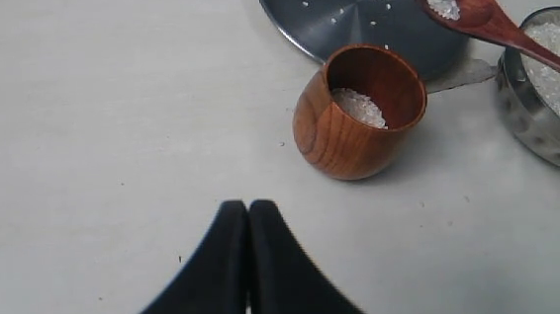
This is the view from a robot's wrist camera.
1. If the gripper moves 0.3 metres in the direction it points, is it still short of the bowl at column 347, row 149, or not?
No.
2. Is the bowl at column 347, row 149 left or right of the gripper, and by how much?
Right by 63 millimetres.
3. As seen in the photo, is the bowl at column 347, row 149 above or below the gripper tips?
Above.
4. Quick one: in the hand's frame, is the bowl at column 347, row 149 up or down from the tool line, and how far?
Down by 57 millimetres.
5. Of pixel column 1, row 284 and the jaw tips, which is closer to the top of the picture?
The jaw tips.
